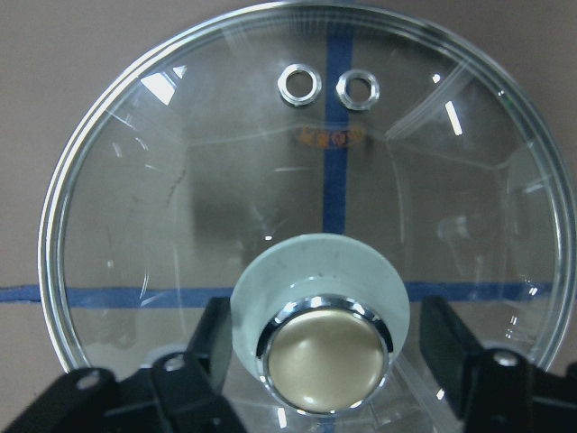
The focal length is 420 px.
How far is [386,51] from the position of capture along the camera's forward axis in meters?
0.174

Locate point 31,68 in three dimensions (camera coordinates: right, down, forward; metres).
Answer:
(-0.108, -0.060, 0.170)

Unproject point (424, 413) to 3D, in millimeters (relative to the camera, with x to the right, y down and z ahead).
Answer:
(68, 105, 223)

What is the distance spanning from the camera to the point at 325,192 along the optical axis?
0.188m

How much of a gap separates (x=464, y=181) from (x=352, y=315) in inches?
3.79

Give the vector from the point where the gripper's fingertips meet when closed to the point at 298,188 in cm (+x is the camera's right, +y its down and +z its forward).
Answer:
(-1.0, -5.0, 2.9)

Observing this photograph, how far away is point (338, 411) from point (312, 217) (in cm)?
8.3

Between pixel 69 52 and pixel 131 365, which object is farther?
pixel 131 365

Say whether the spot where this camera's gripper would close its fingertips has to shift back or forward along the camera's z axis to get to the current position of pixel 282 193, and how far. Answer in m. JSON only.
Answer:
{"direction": "forward", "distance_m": 0.029}

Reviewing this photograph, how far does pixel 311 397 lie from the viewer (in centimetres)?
13.5

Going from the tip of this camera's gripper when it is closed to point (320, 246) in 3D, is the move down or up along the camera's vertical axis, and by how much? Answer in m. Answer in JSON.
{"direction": "up", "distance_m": 0.027}

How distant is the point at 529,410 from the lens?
0.265ft

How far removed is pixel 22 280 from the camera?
194mm

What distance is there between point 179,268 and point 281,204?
0.056 meters

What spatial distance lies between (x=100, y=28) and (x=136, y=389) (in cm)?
13.9

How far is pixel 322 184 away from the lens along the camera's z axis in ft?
0.615

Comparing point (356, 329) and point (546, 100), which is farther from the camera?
point (546, 100)

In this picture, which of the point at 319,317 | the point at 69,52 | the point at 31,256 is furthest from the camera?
the point at 31,256

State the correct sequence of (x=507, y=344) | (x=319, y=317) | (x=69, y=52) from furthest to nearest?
(x=507, y=344) → (x=69, y=52) → (x=319, y=317)

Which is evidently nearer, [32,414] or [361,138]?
[32,414]

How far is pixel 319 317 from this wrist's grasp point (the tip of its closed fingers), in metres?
0.031

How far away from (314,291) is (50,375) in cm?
15.6

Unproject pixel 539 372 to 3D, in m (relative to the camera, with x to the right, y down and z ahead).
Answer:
(0.065, 0.042, 0.113)

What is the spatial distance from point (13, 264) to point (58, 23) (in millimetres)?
108

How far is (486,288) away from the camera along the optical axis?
205 mm

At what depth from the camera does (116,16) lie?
0.167m

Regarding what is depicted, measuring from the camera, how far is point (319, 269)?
0.480 feet
